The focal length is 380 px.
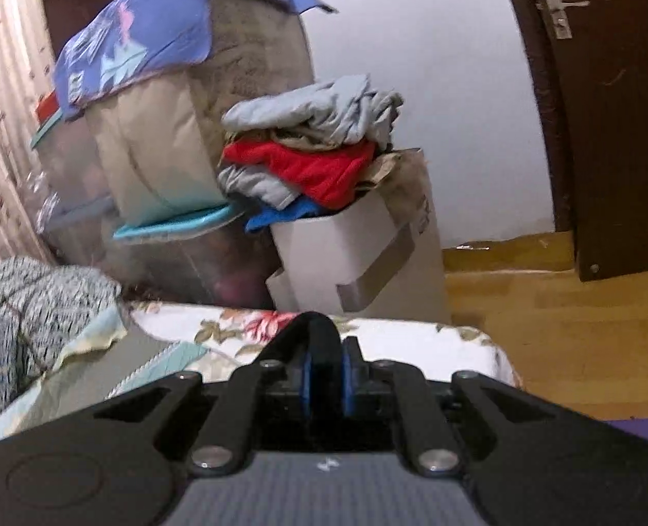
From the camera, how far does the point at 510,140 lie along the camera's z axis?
3.620 ft

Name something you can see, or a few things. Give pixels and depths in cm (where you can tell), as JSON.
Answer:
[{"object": "black pants", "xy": [311, 332]}, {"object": "grey patterned blanket", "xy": [10, 317], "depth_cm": 55.3}, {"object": "white box", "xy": [360, 255], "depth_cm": 53.1}, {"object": "floral mattress", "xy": [416, 343], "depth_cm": 38.3}, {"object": "brown door", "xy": [643, 96]}]

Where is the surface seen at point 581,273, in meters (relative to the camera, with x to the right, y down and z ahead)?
(0.840, 0.039, 1.052)

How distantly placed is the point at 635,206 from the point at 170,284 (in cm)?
129.5

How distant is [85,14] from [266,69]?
1348mm

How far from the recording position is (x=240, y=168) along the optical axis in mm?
516

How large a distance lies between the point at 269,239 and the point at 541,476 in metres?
0.631

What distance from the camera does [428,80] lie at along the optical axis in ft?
3.700

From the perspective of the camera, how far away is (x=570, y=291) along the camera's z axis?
1030 mm

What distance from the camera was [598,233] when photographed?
993 millimetres

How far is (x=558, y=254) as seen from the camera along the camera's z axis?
1153mm

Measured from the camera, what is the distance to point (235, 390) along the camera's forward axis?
8.0 cm

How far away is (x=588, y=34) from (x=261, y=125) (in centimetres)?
97.8

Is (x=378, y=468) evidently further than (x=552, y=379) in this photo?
No

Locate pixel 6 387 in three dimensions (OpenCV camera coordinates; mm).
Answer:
(-584, 234, 496)

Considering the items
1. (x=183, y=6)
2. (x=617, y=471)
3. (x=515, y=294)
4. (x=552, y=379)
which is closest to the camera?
(x=617, y=471)

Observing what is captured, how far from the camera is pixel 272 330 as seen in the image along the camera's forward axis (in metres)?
0.484

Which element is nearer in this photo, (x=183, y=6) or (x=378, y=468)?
(x=378, y=468)
